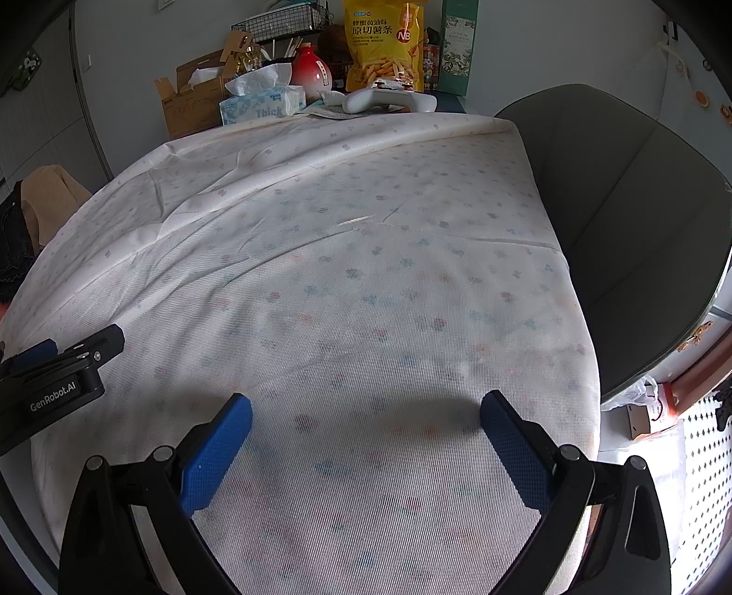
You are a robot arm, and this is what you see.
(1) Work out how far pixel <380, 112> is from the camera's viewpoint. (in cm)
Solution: around 39.6 centimetres
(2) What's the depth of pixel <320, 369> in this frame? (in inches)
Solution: around 4.9 inches
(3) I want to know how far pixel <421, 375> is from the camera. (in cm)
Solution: around 12.1 centimetres
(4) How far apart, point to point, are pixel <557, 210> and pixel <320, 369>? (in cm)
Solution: around 44.2 centimetres
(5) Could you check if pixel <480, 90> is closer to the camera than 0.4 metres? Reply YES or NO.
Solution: NO
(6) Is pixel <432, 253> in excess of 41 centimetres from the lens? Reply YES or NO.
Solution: NO
